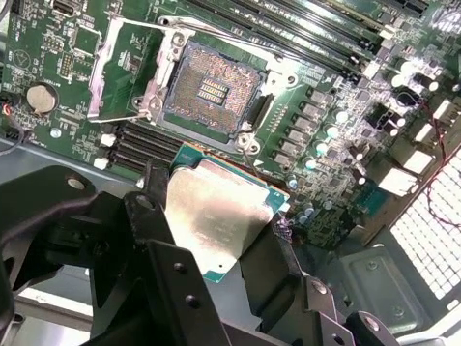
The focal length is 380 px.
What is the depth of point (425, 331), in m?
0.218
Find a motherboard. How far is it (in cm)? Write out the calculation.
Position in the image: (317, 96)
Edges: (20, 124), (451, 124)
Size in the image = 451 - 20 = 431 px
Real size ~ 31.4 cm
Depth = focal length * real size / size in the image = 380 * 31.4 / 431 = 27.7 cm
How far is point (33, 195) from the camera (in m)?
0.092
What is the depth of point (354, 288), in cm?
27.3
